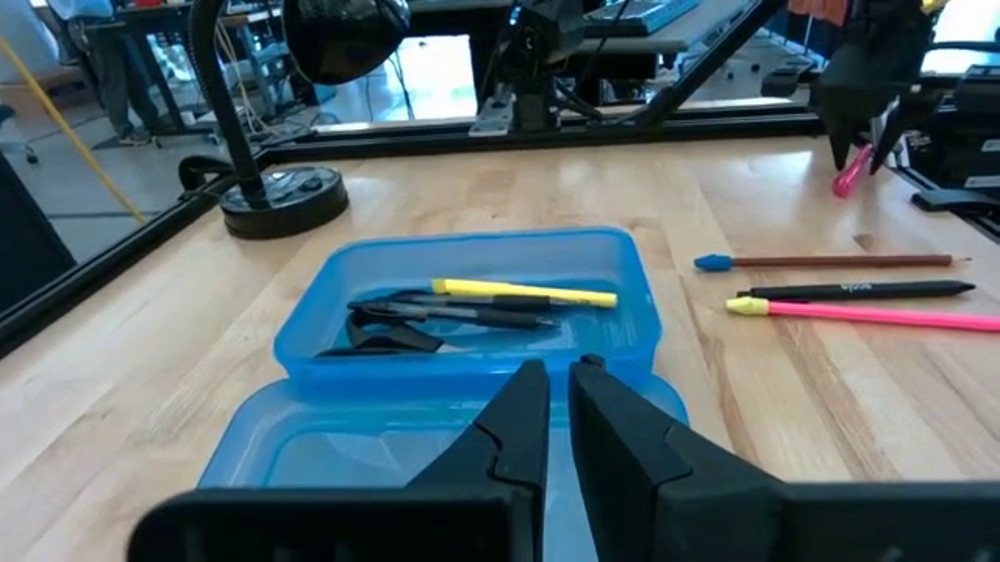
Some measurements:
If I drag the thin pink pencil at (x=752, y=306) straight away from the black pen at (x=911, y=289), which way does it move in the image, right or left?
Left.

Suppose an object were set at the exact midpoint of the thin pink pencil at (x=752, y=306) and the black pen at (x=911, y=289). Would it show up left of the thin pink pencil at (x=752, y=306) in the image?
No.

